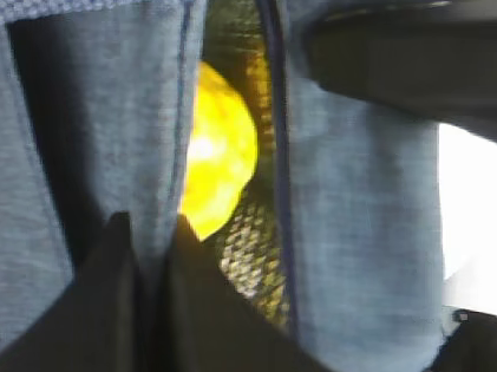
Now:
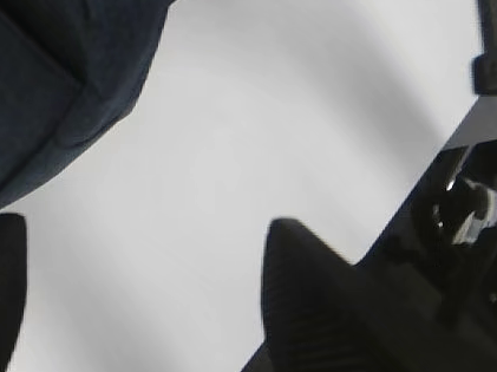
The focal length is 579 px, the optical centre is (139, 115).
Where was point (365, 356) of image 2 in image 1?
on the gripper
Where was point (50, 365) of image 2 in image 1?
out of view
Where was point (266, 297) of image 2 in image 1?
on the gripper
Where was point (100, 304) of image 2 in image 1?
out of view
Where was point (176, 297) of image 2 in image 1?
out of view
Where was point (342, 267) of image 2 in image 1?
on the gripper
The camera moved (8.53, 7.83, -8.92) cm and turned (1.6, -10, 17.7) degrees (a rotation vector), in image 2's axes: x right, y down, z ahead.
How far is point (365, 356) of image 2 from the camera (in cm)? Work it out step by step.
Same point in image 1: it moves with the camera, so can't triangulate
Depth by eye: about 7.4 cm
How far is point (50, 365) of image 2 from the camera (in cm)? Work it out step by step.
Same point in image 1: out of view, so can't triangulate
Depth by eye: about 36.2 cm
